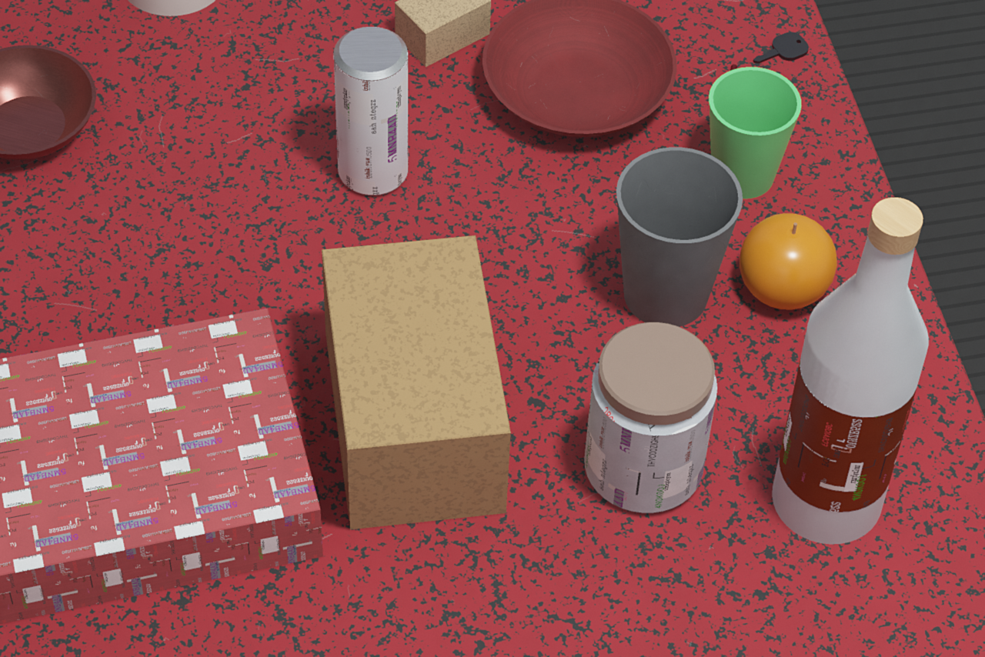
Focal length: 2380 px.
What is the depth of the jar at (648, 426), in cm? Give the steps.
Actual span ≈ 13.5 cm
Edge pixels: (638, 512), (662, 323)
Apparent span = sqrt((662 - 638)^2 + (512 - 323)^2) = 191 px
Distance = focal length * actual span / apparent span = 2380 * 13.5 / 191 = 168.2 cm
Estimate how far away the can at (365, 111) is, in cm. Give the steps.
Actual span ≈ 5.2 cm
Edge pixels: (335, 111), (407, 111)
Apparent span = 407 - 335 = 72 px
Distance = focal length * actual span / apparent span = 2380 * 5.2 / 72 = 171.9 cm
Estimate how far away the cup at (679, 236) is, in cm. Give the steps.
Actual span ≈ 7.6 cm
Edge pixels: (619, 229), (728, 243)
Apparent span = sqrt((728 - 619)^2 + (243 - 229)^2) = 110 px
Distance = focal length * actual span / apparent span = 2380 * 7.6 / 110 = 164.4 cm
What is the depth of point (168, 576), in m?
1.574
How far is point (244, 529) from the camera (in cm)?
155.4
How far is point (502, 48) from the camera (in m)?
1.865
